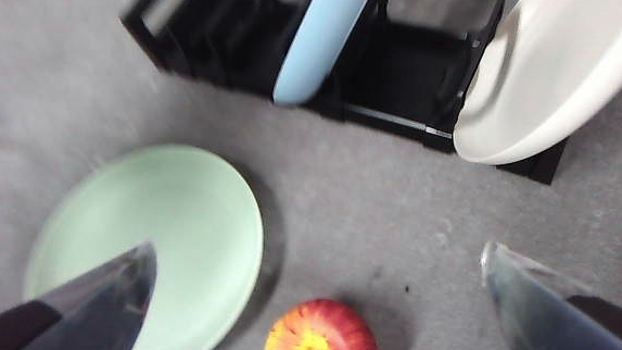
**After a 6 cm push forward along its pointing axis, is the end effector still shy of the apple? (yes/no)**
yes

**how far forward along the tool axis is the green plate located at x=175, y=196 relative to the finger tips**
27.8 cm

**Is the green plate left or right of the robot hand?**
left

**How much do I need to move up or down, in my own frame, to center the gripper on the apple?**
13.8 cm down

